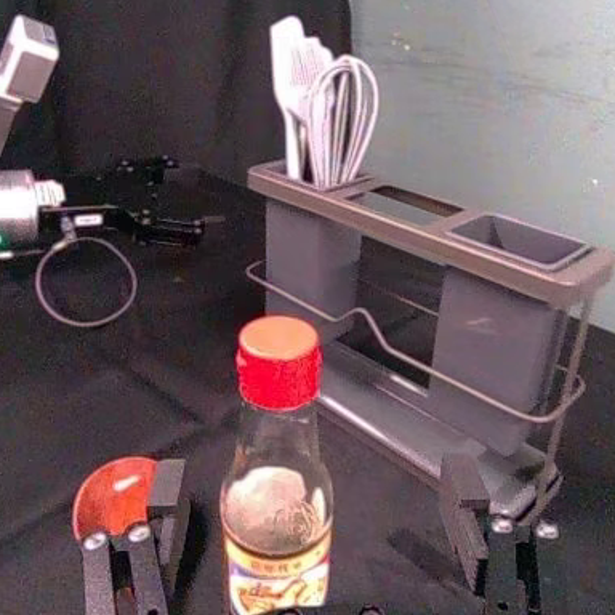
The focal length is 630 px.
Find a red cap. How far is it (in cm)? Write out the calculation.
Location: (277, 354)
Endpoints: (279, 316), (279, 409)
Span in the image = 409 − 316 = 93 px
True span ≈ 3.5 cm
Depth = focal length × true span ÷ span in the image = 630 × 3.5 ÷ 93 = 23.7 cm
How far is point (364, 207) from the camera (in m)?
0.382
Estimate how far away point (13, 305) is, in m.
0.589
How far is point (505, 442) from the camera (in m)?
0.355
